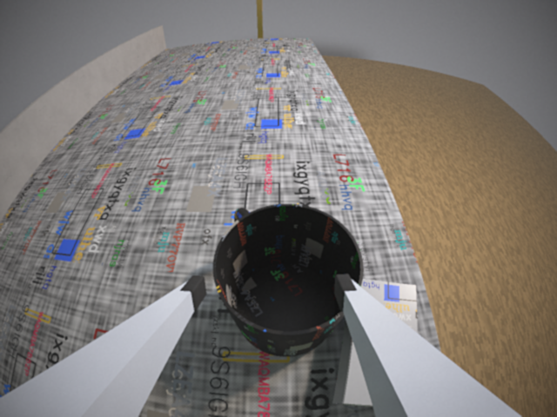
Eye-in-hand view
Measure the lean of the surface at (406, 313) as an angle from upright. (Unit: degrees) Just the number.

90

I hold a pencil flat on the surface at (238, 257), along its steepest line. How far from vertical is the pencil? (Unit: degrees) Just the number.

1

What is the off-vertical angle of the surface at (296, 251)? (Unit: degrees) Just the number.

1

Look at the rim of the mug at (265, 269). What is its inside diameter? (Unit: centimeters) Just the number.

9

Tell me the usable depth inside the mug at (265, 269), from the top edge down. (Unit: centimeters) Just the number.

8

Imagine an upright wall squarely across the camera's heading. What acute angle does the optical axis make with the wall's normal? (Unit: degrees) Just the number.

48

